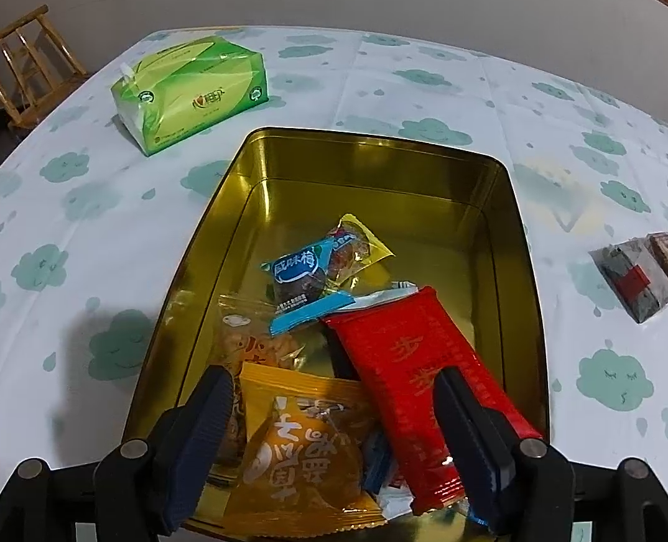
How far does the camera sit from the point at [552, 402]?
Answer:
18.7 cm
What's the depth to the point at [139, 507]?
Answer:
5.4 cm
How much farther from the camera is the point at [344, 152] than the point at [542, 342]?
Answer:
9.5 cm
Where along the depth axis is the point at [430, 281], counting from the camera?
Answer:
23.5 cm
